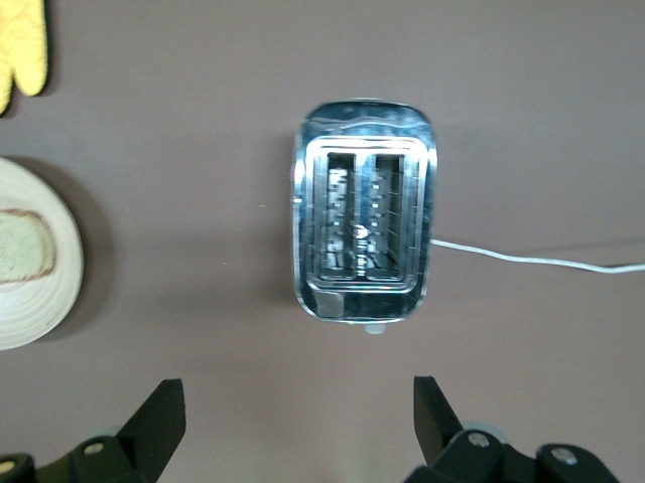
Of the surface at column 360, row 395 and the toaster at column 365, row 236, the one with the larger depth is the surface at column 360, row 395.
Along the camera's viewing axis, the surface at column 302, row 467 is 67.4 centimeters out.
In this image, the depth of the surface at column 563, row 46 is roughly 56.3 centimeters.
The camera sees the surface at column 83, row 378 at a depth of 64.6 centimeters.
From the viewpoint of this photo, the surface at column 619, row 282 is 62.0 centimeters away.
